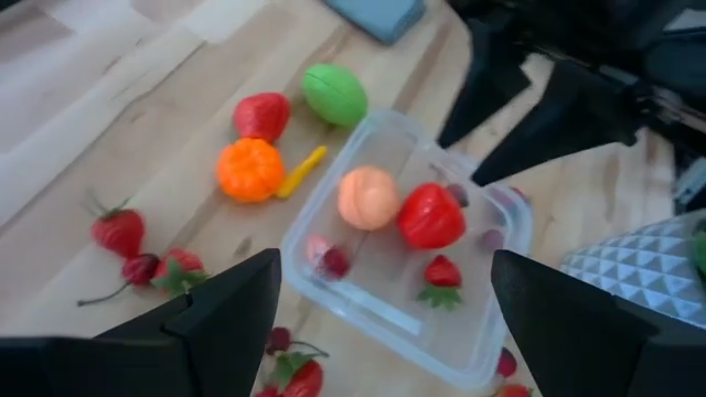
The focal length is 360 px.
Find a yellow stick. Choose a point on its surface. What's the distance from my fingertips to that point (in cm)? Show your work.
Where the fingertips would meet: pixel (389, 264), depth: about 11.0 cm
Yellow stick: pixel (300, 170), depth: about 31.7 cm
Ahead = object depth - fingertip depth = 31.7 - 11.0 = 20.7 cm
Right of the fingertips: about -5.9 cm
Down from the fingertips: about -4.7 cm
Total distance = sqrt(ahead^2 + right^2 + down^2) = sqrt(20.7^2 + (-5.9)^2 + (-4.7)^2) = 22.0 cm
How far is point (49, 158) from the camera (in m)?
0.265
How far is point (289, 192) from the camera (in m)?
0.310
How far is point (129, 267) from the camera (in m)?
0.242
